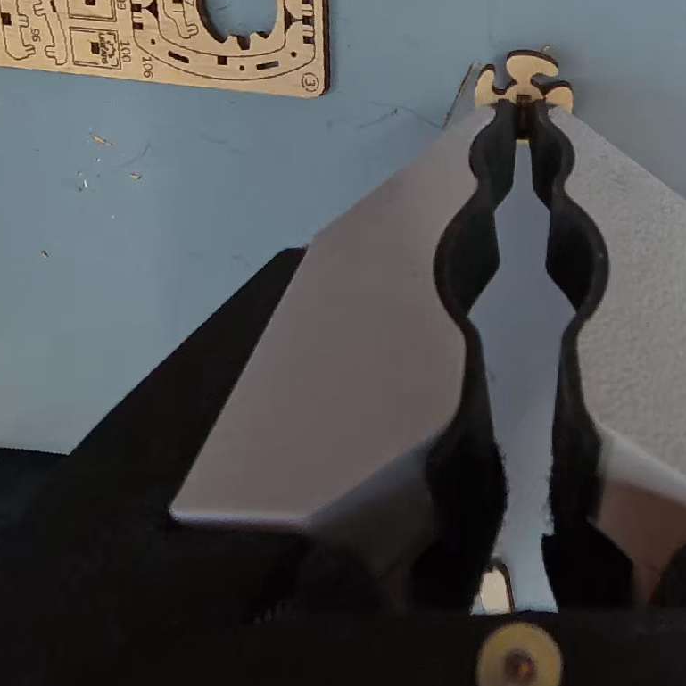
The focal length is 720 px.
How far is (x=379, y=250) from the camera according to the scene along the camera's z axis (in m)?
0.097

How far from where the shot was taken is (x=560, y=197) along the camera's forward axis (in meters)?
0.098

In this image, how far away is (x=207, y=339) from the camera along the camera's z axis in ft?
0.299

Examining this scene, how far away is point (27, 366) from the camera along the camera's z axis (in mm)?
286

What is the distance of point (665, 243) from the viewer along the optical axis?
8.8 cm

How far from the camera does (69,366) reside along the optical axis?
275 millimetres

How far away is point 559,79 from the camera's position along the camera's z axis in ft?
0.473

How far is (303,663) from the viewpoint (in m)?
0.060
